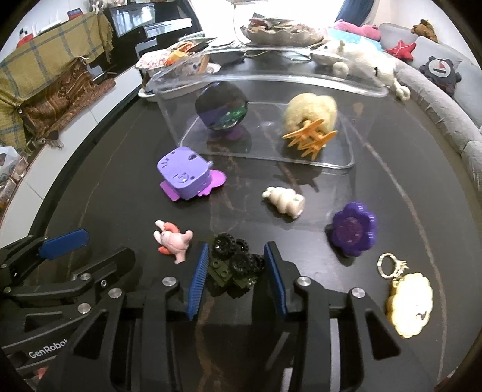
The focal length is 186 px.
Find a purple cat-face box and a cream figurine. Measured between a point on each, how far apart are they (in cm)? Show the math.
Purple cat-face box: pixel (183, 176), depth: about 15.8 cm
Cream figurine: pixel (285, 202), depth: about 14.3 cm
Gap across the image: about 8.7 cm
Depth gap = 15.8 - 14.3 = 1.5 cm
Total distance = sqrt(gap across the image^2 + depth gap^2) = sqrt(8.7^2 + 1.5^2) = 8.8 cm
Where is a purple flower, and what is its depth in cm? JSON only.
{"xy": [354, 229], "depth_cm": 11.1}
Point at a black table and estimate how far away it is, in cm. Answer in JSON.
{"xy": [105, 187], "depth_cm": 20.9}
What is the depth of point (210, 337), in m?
0.10
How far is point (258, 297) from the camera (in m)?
0.12
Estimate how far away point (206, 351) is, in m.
0.10
